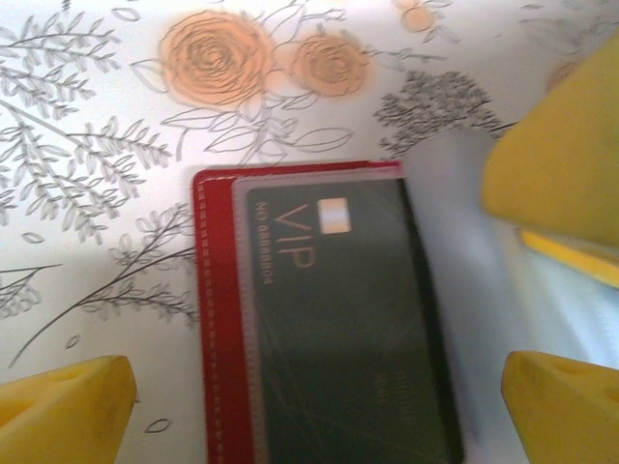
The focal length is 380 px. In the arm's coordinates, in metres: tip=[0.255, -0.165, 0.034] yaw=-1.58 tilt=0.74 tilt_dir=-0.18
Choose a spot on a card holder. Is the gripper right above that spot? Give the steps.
Card holder: pixel (214, 319)
Spot straight below the gripper: (313, 367)
Gap right in the image ≈ -0.027 m
Gap up in the image ≈ 0.013 m
Image right, in the arm's axes = (cos(yaw), sin(yaw)) = (cos(-1.58), sin(-1.58)) = (-0.009, -1.000)
Image up, in the arm's axes = (-sin(yaw), cos(yaw)) = (1.000, -0.009)
Move = gap right · image right + gap up · image up = -0.027 · (-0.009, -1.000) + 0.013 · (1.000, -0.009) = (0.013, 0.027) m
Target = tip + move = (0.255, -0.165) + (0.013, 0.027) = (0.268, -0.138) m
Length of the move = √(0.013² + 0.027²) = 0.030 m
Lined up (within 0.02 m)? 0.030 ≥ 0.02, so no
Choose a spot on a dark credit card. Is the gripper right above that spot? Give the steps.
Dark credit card: pixel (348, 329)
Spot straight below the gripper: (313, 367)
Gap right in the image ≈ 0.011 m
Gap up in the image ≈ 0.010 m
Image right, in the arm's axes = (cos(yaw), sin(yaw)) = (cos(-1.58), sin(-1.58)) = (-0.009, -1.000)
Image up, in the arm's axes = (-sin(yaw), cos(yaw)) = (1.000, -0.009)
Move = gap right · image right + gap up · image up = 0.011 · (-0.009, -1.000) + 0.010 · (1.000, -0.009) = (0.010, -0.011) m
Target = tip + move = (0.255, -0.165) + (0.010, -0.011) = (0.265, -0.176) m
Length of the move = √(0.010² + (-0.011)²) = 0.015 m
Lined up (within 0.02 m)? 0.015 < 0.02, so yes
